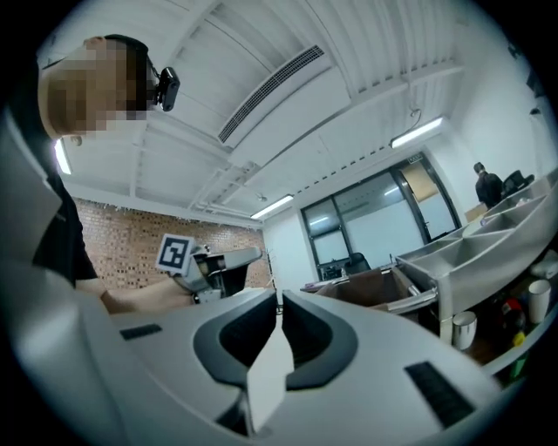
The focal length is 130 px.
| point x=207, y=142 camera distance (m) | 1.61 |
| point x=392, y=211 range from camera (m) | 2.56 |
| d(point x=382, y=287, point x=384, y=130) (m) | 3.04 |
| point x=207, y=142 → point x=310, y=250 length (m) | 3.27 |
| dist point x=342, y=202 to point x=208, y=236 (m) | 3.58 |
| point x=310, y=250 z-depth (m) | 3.46 |
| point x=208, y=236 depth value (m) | 3.07 |
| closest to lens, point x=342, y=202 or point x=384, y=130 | point x=384, y=130 |
